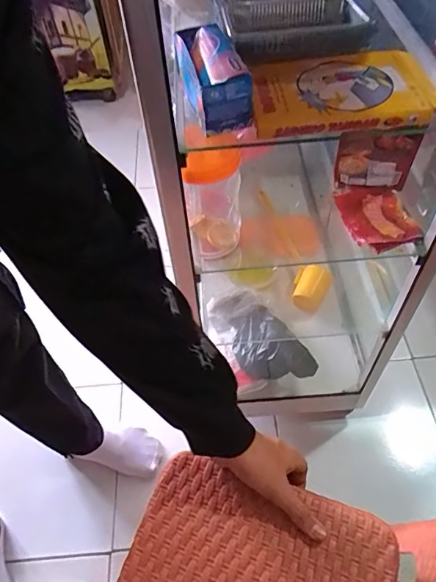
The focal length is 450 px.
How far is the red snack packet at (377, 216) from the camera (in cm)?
68.6
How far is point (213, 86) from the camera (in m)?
0.480
